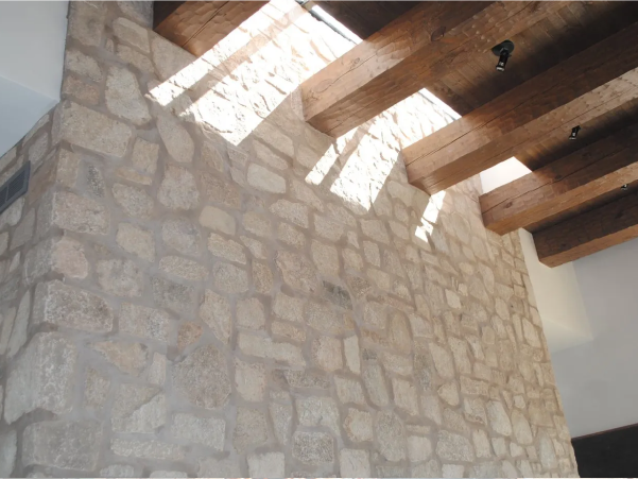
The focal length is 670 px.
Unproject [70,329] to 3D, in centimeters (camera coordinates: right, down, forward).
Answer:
(-79, 29, 213)

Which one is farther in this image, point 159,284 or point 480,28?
point 480,28

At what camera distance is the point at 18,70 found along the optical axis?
2.41 metres

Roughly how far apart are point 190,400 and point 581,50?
2.85 meters

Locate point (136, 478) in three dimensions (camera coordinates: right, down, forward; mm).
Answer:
(-577, 755, 2121)

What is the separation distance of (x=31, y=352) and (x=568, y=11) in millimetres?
3049

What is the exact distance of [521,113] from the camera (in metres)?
3.88

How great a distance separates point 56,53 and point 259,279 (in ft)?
3.88

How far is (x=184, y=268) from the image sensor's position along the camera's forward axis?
2.57 metres

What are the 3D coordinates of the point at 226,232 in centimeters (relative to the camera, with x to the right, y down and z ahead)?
(-38, -3, 280)

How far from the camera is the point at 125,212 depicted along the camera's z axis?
8.02ft

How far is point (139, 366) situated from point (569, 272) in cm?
456

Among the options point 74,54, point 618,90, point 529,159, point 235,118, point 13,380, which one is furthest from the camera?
point 529,159

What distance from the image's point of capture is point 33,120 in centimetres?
254

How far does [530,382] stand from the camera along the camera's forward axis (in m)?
4.47

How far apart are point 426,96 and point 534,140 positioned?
0.98m

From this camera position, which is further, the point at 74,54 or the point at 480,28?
the point at 480,28

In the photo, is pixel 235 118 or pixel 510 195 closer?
pixel 235 118

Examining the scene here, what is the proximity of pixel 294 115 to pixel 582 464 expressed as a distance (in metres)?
3.98

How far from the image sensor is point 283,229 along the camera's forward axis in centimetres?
309

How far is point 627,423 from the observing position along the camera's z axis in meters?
5.33

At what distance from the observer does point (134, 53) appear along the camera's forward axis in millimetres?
2755

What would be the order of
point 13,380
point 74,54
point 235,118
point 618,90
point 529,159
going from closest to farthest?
point 13,380 → point 74,54 → point 235,118 → point 618,90 → point 529,159
